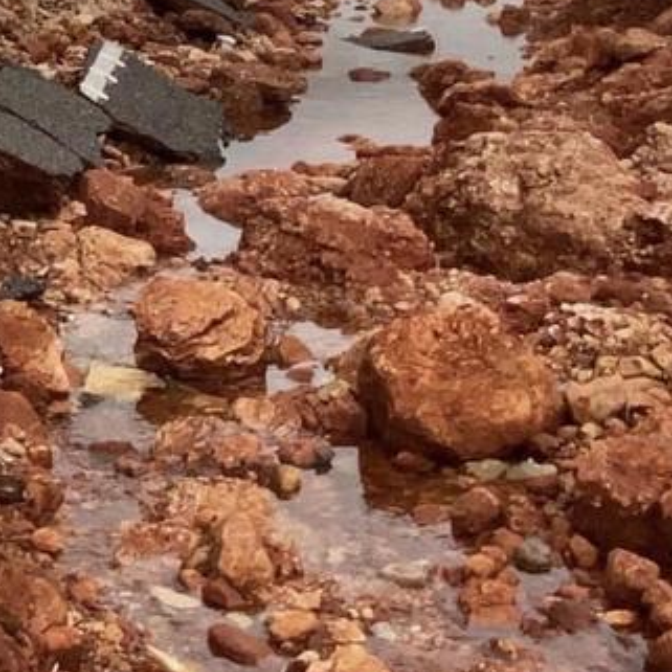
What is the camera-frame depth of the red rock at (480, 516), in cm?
423.4
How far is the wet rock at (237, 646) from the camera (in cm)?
353.3
